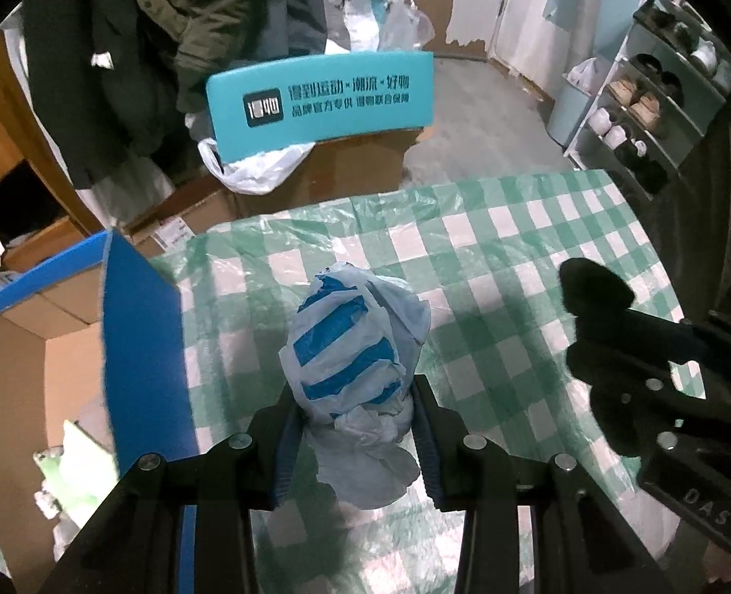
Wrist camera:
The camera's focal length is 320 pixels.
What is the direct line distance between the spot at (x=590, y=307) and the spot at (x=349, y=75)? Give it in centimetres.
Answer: 42.3 centimetres
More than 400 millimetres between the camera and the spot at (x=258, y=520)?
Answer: no
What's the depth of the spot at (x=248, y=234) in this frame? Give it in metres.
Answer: Depth: 0.273 metres.
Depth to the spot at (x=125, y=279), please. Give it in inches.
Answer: Roughly 6.3 inches.
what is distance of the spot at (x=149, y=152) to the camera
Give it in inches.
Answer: It's about 15.1 inches away.
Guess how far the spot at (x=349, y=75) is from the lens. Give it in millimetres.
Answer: Close to 363 millimetres.
